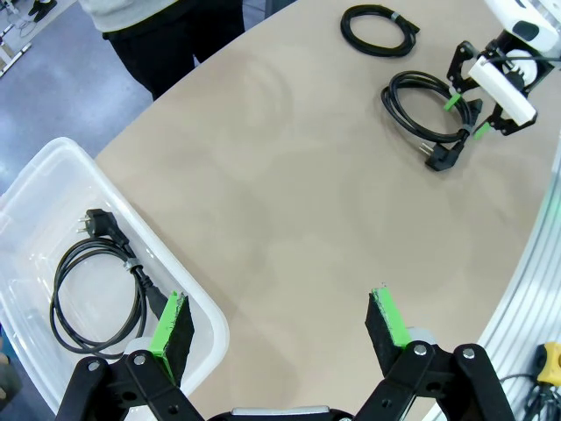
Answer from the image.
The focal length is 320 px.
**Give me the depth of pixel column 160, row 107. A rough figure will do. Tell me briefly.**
Pixel column 160, row 107 has a depth from the camera of 47cm.

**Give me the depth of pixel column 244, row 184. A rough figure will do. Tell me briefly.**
Pixel column 244, row 184 has a depth from the camera of 42cm.

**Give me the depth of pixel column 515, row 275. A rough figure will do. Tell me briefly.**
Pixel column 515, row 275 has a depth from the camera of 37cm.

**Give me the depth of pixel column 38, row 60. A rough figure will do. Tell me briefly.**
Pixel column 38, row 60 has a depth from the camera of 177cm.

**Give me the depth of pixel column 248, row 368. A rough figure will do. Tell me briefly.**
Pixel column 248, row 368 has a depth from the camera of 34cm.

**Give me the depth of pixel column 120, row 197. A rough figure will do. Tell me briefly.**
Pixel column 120, row 197 has a depth from the camera of 31cm.

